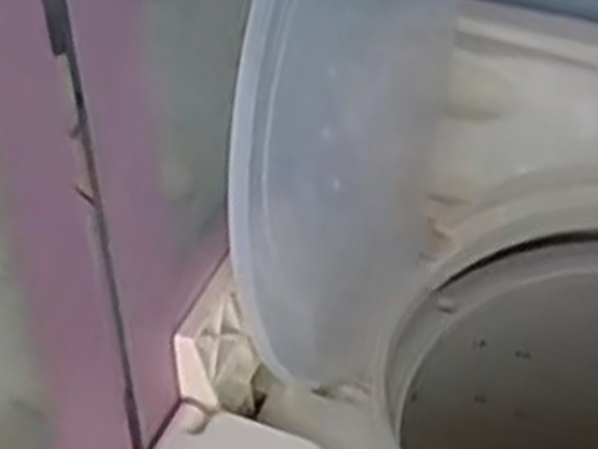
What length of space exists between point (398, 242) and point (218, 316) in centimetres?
18.3

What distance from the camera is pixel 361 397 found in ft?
1.930

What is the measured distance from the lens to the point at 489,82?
70.0cm

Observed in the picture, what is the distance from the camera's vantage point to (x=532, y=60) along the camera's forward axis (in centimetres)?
69.6

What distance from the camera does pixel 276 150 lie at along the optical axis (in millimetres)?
461

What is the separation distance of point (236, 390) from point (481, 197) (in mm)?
221

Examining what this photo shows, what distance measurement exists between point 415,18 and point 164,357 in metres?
0.243

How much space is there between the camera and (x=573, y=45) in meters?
0.692

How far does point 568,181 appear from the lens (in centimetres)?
69.1

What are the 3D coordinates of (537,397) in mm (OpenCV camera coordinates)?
(151, 110, 781)

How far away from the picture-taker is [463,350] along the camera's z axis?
2.512 ft

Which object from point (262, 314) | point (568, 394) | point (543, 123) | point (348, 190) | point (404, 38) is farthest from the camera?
point (568, 394)

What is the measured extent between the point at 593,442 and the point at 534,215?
0.576ft

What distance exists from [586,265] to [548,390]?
0.299 feet

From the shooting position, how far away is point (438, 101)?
69.9cm

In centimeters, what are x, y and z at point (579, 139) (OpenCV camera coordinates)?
(15.7, -4.7, 68.4)

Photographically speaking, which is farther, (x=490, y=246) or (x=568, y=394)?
(x=568, y=394)

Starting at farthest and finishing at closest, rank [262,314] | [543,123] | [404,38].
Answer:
[543,123]
[404,38]
[262,314]

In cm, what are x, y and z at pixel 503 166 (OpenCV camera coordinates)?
(11.6, -3.3, 69.2)

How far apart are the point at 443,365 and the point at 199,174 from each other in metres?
0.269

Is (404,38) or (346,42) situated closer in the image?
(346,42)

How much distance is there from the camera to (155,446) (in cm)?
49.1
